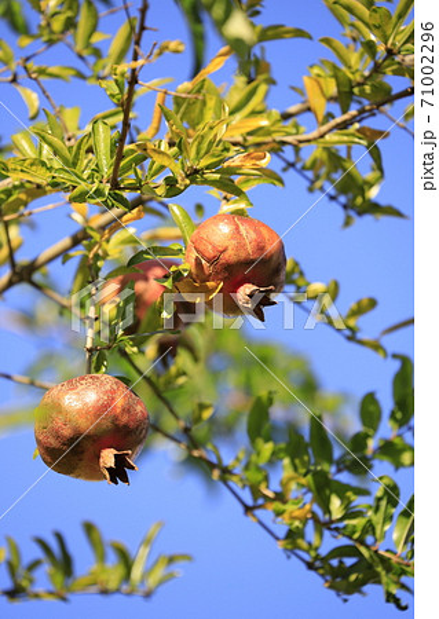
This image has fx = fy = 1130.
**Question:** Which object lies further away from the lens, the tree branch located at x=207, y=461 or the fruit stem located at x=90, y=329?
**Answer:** The tree branch.

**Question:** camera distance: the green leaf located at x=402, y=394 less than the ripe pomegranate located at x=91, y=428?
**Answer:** no

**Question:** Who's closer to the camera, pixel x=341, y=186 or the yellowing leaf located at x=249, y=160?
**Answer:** I'd say the yellowing leaf located at x=249, y=160.

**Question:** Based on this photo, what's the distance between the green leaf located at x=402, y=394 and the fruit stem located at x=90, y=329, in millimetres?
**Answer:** 355 millimetres or so.

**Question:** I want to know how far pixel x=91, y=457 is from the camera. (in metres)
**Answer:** 0.77 metres from the camera.

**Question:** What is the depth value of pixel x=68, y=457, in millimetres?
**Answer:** I'd say 763 millimetres.

